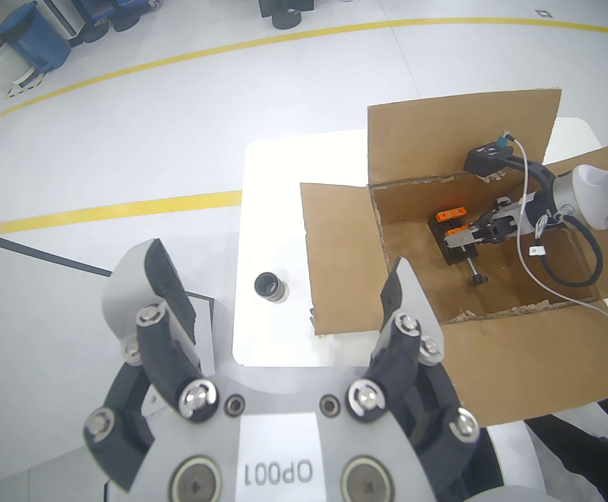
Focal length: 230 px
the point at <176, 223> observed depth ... 1.3 meters
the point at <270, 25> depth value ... 1.9 meters
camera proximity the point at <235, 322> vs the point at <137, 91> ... the point at <235, 322>
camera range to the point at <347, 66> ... 1.6 meters
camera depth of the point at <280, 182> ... 0.6 meters
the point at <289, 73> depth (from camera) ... 1.6 meters
